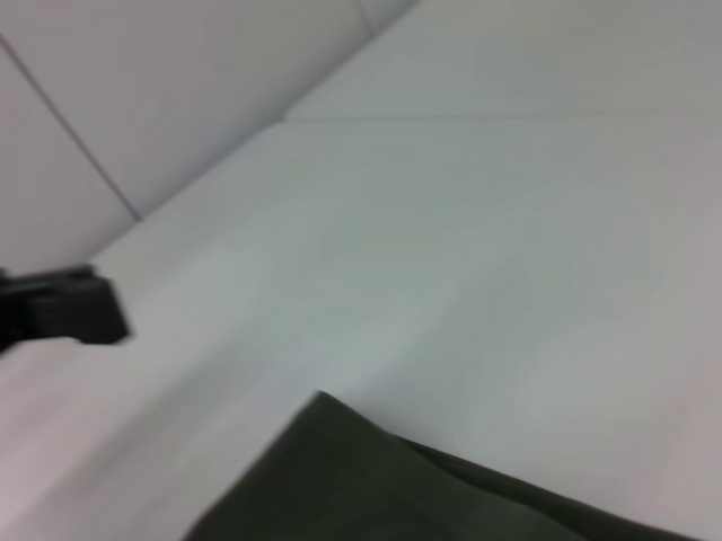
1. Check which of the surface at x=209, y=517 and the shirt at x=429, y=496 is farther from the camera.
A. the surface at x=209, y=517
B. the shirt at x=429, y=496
A.
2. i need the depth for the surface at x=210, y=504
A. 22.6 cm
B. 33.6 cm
B.
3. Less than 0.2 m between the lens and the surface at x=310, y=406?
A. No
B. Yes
A.
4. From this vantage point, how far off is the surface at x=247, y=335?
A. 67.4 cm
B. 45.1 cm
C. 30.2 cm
B.
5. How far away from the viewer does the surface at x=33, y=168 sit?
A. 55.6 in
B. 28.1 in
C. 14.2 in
B.
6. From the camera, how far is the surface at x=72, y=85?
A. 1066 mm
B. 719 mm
B.
